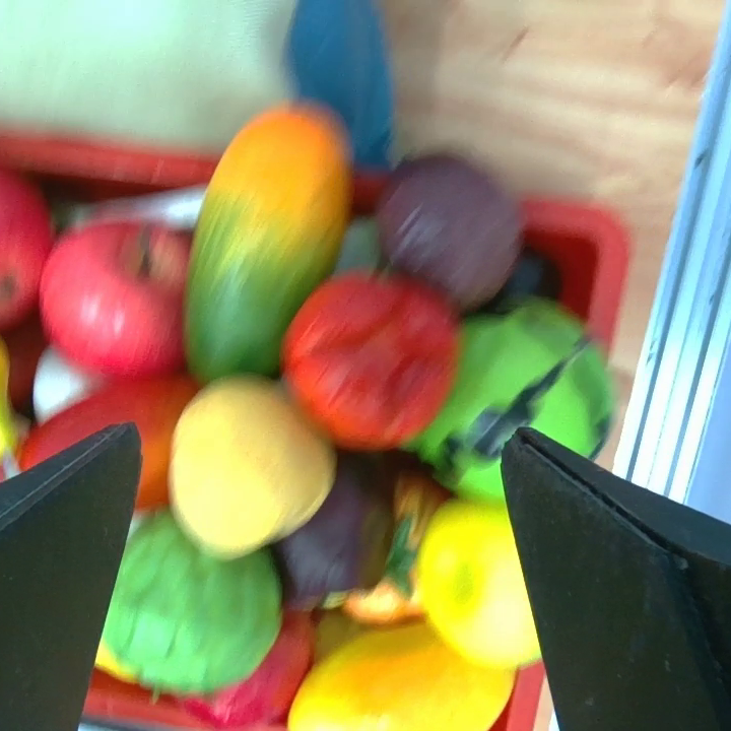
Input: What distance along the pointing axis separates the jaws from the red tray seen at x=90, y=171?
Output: roughly 7.3 in
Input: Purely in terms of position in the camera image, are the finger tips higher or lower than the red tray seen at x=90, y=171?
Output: lower
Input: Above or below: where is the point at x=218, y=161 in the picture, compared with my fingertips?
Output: above
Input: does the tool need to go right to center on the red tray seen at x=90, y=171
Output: no
